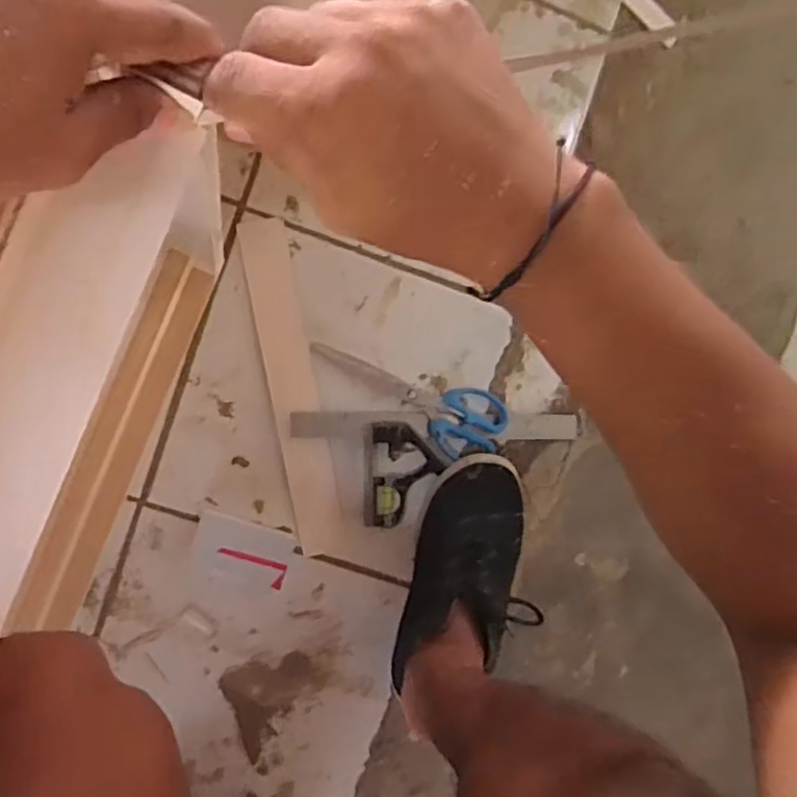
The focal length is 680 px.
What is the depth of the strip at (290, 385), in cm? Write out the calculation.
Edges: (258, 215), (324, 554)
Actual span parallel to the image plane ≈ 33.9 cm
Span in pixels = √((324 - 258)² + (554 - 215)²) = 345 px
Distance = focal length · actual span / span in pixels = 680 · 33.9 / 345 = 66.8 cm
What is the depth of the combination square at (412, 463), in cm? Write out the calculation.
Edges: (289, 435), (576, 422)
Actual span parallel to the image plane ≈ 28.6 cm
Span in pixels = √((576 - 289)² + (435 - 422)²) = 287 px
Distance = focal length · actual span / span in pixels = 680 · 28.6 / 287 = 67.8 cm
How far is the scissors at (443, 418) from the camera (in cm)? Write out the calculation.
Edges: (313, 350), (502, 401)
Actual span parallel to the image plane ≈ 19.4 cm
Span in pixels = √((502 - 313)² + (401 - 350)²) = 196 px
Distance = focal length · actual span / span in pixels = 680 · 19.4 / 196 = 67.3 cm
